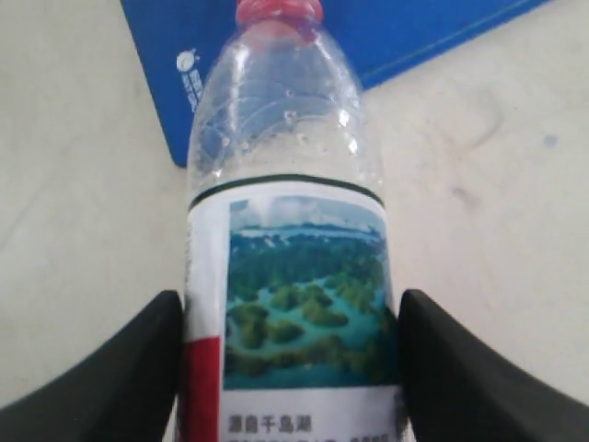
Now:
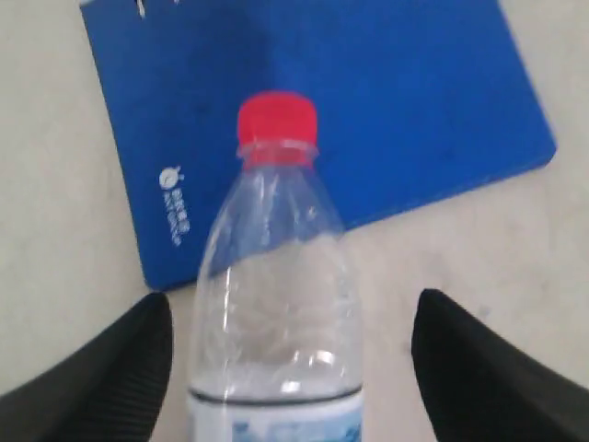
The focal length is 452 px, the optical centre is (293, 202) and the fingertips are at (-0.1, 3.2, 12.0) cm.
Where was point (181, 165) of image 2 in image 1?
[196, 47]
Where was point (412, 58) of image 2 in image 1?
out of view
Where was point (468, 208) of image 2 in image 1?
[520, 36]
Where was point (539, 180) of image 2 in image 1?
out of view
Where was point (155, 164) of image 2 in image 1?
[172, 50]
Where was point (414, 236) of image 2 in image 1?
[458, 74]
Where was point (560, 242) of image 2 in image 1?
out of view
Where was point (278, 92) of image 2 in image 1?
out of view
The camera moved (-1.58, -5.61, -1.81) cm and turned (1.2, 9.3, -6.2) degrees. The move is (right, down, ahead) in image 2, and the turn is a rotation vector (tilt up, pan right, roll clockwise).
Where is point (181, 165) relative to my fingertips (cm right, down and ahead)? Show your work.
Match in image 1: (196, 47)
Lens distortion: small
Corrected for the turn = (196, 47) rotated by (-1.2, -9.3, 6.2) degrees = (135, 37)
Parallax in y = 37 - 165 = -128 px
Pixels from centre = 37 - 202 = -165 px
Depth = (focal length × move down - pixels from centre × move ahead) / parallax = (452 × (-5.61) - (-165) × (-1.81)) / (-128) = (-2535.72 - 298.65) / (-128) = -2834.37 / (-128) = 22.1 cm
Right of the camera = (x - centre x) × depth / focal length = (181 - 293) × 22.1 / 452 = -5.5 cm
Down from the camera = (y - centre y) × depth / focal length = (165 - 202) × 22.1 / 452 = -1.8 cm
Offset = (right, down, depth) - fingertips = (-5.5, -1.8, 22.1) - (-0.1, 3.2, 12.0) = (-5.4, -5.0, 10.1) cm
Between the fingers? no
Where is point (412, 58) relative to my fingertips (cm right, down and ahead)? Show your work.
Match in image 1: out of view, so can't triangulate
Depth by eye ≈ 20.7 cm
Right of the camera = (x - centre x) × depth / focal length = (412 - 293) × 20.7 / 452 = 5.4 cm
Down from the camera = (y - centre y) × depth / focal length = (58 - 202) × 20.7 / 452 = -6.6 cm
Offset = (right, down, depth) - fingertips = (5.4, -6.6, 20.7) - (-0.1, 3.2, 12.0) = (5.5, -9.8, 8.7) cm
Between the fingers? no
